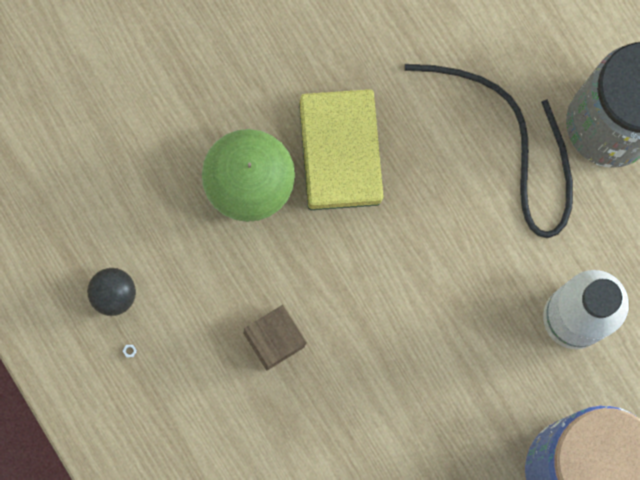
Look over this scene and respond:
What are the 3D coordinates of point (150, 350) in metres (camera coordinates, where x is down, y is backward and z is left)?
(0.091, -1.683, 0.140)

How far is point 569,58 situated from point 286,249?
295mm

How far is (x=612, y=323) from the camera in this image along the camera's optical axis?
161.6cm

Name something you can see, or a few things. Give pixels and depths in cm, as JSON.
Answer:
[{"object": "ball", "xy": [111, 291], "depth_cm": 164.9}, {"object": "bottle", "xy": [585, 309], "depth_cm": 160.1}]

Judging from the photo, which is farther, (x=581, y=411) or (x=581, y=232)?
(x=581, y=232)

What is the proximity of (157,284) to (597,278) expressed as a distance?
0.363 m

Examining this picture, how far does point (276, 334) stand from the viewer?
65.13 inches

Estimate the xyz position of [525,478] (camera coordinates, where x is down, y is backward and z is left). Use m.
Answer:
(0.197, -1.685, -0.170)

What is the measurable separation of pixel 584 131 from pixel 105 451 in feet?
1.550

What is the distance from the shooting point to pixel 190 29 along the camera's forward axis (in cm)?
173.1

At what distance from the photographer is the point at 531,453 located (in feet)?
5.446

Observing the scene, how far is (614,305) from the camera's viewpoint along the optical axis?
5.222 ft

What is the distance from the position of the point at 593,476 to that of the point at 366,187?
0.313 meters

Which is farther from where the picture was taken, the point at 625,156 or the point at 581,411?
the point at 625,156

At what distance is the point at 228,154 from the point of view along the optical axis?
1.647 meters

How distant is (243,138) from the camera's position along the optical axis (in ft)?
5.425

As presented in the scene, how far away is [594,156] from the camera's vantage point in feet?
5.602
